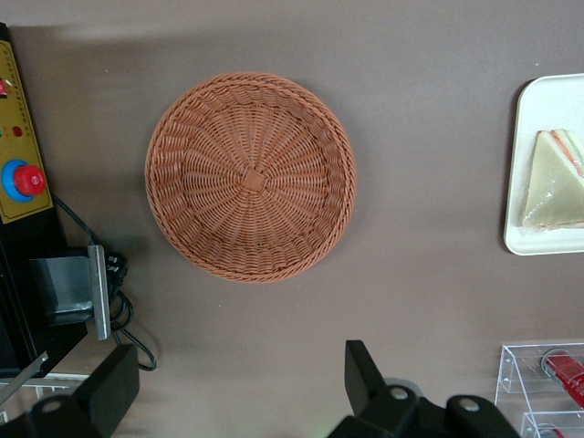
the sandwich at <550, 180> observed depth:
0.512 metres
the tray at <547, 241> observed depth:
0.564 metres
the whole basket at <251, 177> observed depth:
0.526 metres
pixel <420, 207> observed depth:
0.552 metres
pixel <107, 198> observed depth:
0.557 metres
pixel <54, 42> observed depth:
0.494 metres
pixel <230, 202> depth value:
0.540 metres
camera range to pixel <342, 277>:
0.588 metres
